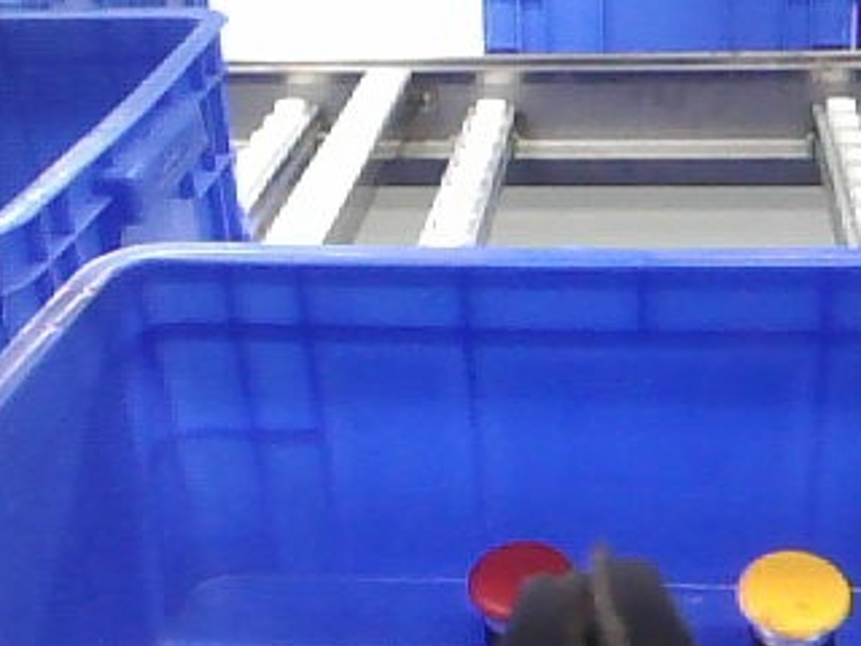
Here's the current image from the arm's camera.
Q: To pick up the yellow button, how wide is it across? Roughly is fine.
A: The physical width of the yellow button comes out to 4 centimeters.
